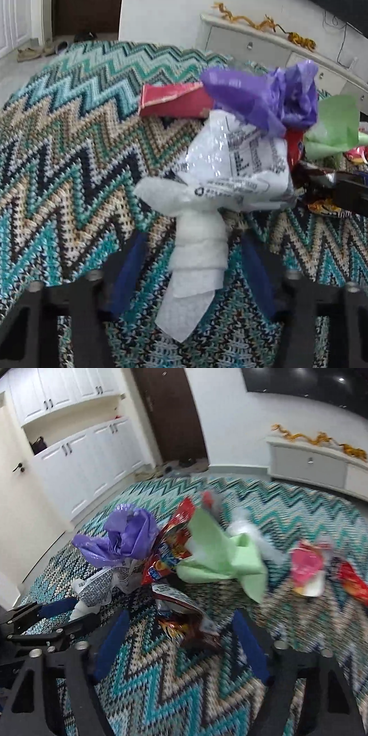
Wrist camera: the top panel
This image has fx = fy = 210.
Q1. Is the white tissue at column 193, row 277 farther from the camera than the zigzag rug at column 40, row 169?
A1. no

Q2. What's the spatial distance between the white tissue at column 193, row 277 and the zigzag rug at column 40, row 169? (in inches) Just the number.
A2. 5.5

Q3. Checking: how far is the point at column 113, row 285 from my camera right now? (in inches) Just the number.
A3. 2.8

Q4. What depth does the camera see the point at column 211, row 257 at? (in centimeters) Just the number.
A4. 10.0

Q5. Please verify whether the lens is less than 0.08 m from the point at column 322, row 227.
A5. no

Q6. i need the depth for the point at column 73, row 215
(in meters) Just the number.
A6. 0.128

